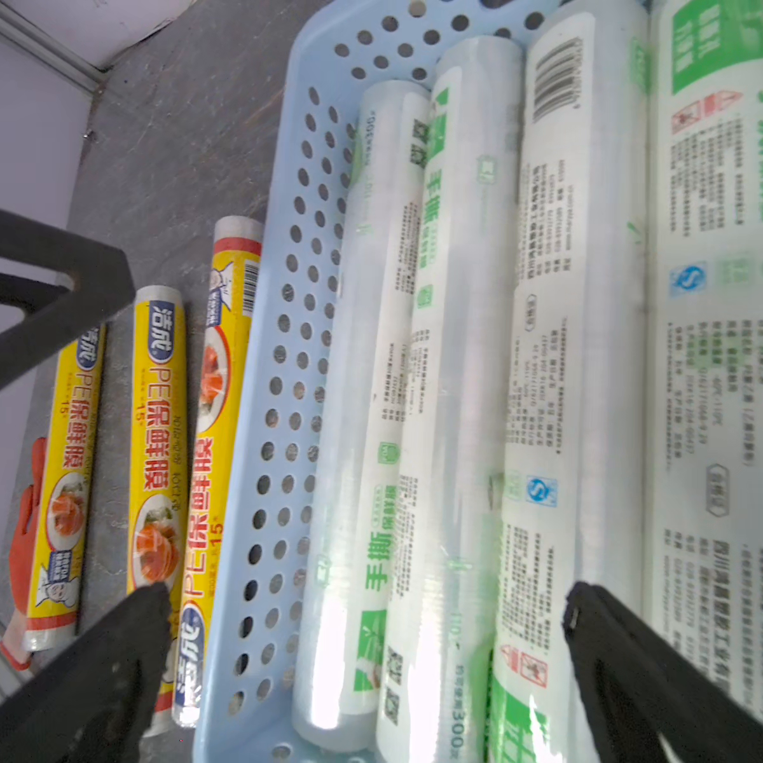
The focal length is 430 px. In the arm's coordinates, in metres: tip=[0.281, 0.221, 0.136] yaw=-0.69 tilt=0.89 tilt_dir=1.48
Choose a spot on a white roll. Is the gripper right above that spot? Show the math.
White roll: at (447, 522)
Where the gripper would land: (493, 562)
Error right in the picture ≈ -0.015 m
Error up in the picture ≈ 0.014 m
Picture right, in the arm's axes = (cos(yaw), sin(yaw)) = (cos(-0.69), sin(-0.69)) = (0.771, -0.637)
Picture up, in the arm's axes = (-sin(yaw), cos(yaw)) = (0.637, 0.771)
Move = error right × picture right + error up × picture up = -0.015 × (0.771, -0.637) + 0.014 × (0.637, 0.771) = (-0.003, 0.020) m
Target = tip + move = (0.281, 0.221) + (-0.003, 0.020) = (0.278, 0.241) m
Length of the move = √((-0.003)² + 0.020²) = 0.02022 m
Lined up (within 0.02 m)? 0.02022 ≥ 0.02, so no
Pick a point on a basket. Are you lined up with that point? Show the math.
Basket: at (363, 43)
Where the gripper would land: (493, 562)
Error right in the picture ≈ -0.043 m
Error up in the picture ≈ 0.231 m
Picture right, in the arm's axes = (cos(yaw), sin(yaw)) = (cos(-0.69), sin(-0.69)) = (0.771, -0.637)
Picture up, in the arm's axes = (-sin(yaw), cos(yaw)) = (0.637, 0.771)
Move = error right × picture right + error up × picture up = -0.043 × (0.771, -0.637) + 0.231 × (0.637, 0.771) = (0.114, 0.205) m
Target = tip + move = (0.281, 0.221) + (0.114, 0.205) = (0.395, 0.426) m
Length of the move = √(0.114² + 0.205²) = 0.235 m
Lined up (within 0.02 m)? 0.235 ≥ 0.02, so no
